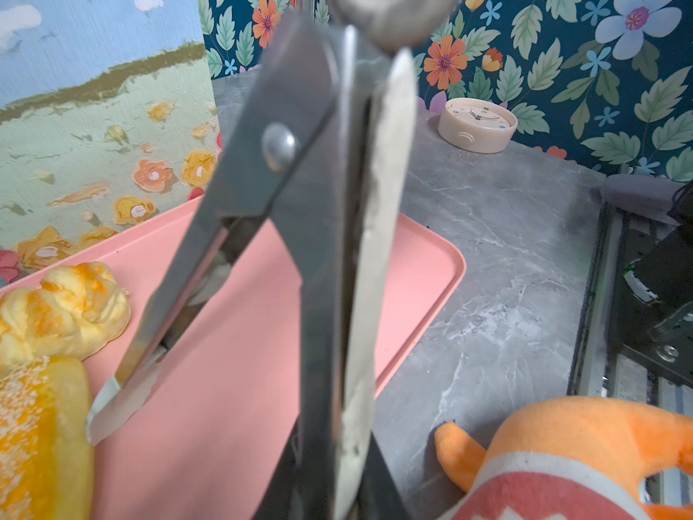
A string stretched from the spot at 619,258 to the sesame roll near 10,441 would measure 21 in.
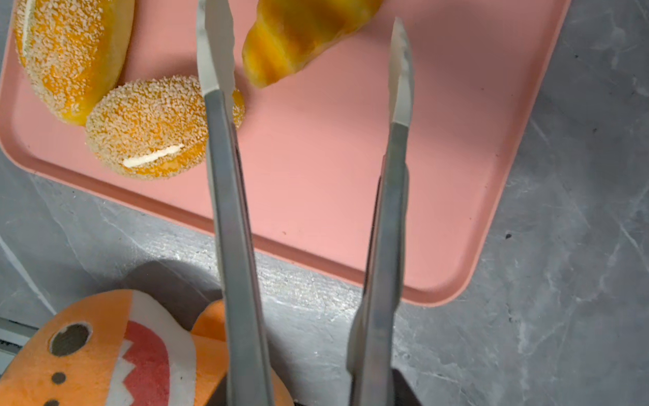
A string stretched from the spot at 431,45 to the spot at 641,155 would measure 7 in.
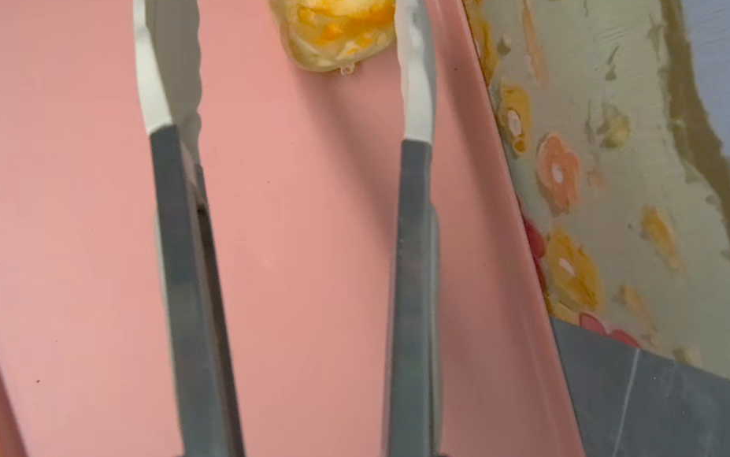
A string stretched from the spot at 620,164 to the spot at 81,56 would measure 9 in.
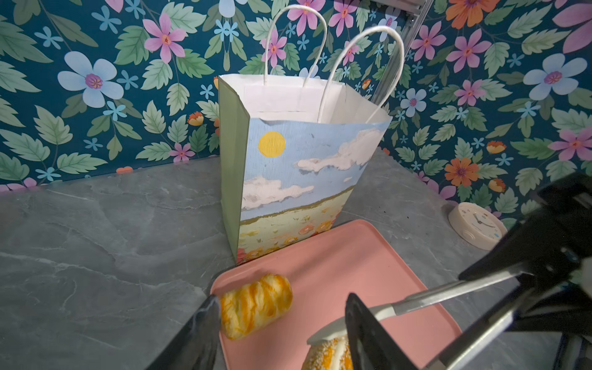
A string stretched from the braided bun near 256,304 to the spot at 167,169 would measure 15 in.
